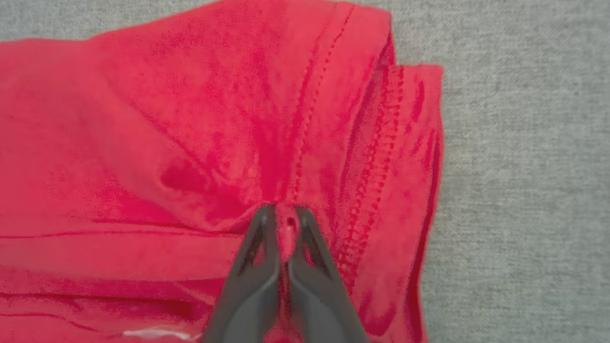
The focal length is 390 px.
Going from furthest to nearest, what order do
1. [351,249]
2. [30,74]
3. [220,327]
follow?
[30,74]
[351,249]
[220,327]

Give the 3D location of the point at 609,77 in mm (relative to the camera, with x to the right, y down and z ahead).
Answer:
(89, -28, 121)

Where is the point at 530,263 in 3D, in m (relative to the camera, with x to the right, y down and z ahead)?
(0.066, 0.027, 0.119)

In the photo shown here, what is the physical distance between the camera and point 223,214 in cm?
12.4

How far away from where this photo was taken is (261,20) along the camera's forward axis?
12.3 cm

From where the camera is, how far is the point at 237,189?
0.402 feet

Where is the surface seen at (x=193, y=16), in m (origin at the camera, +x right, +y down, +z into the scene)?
(-0.037, -0.051, 0.126)

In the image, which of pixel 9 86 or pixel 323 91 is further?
pixel 9 86

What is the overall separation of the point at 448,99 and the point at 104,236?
0.122 meters

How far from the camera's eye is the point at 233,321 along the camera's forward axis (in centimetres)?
6.8

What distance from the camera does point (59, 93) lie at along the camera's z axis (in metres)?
0.132

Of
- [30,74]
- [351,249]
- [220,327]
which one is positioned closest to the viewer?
[220,327]

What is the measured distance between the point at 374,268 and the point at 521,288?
0.044m

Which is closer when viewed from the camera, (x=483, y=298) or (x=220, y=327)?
(x=220, y=327)

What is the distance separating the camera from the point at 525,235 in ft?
0.394

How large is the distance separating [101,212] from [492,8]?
0.146 metres

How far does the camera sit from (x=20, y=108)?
0.137m

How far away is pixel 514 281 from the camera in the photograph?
11.9 centimetres

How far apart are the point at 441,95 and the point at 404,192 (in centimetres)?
3.4

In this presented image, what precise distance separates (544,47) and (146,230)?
138 mm

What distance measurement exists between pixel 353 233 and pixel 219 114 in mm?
57

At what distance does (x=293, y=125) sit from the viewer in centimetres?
11.7

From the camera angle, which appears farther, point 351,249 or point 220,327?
point 351,249
